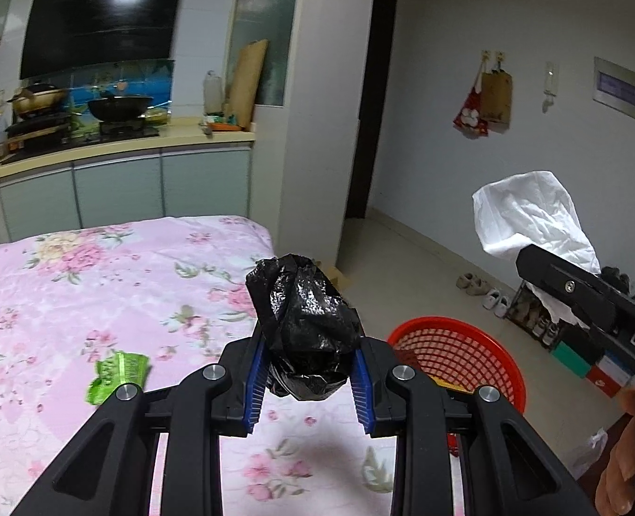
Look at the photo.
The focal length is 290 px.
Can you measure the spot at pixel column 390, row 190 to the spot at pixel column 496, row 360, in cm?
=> roughly 214.7 centimetres
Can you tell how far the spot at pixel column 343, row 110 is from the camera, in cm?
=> Looks like 96.7 centimetres.
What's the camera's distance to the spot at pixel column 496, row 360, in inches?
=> The depth is 13.2 inches.
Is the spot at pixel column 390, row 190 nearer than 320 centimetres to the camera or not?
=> Yep.
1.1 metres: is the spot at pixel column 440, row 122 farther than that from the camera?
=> Yep.
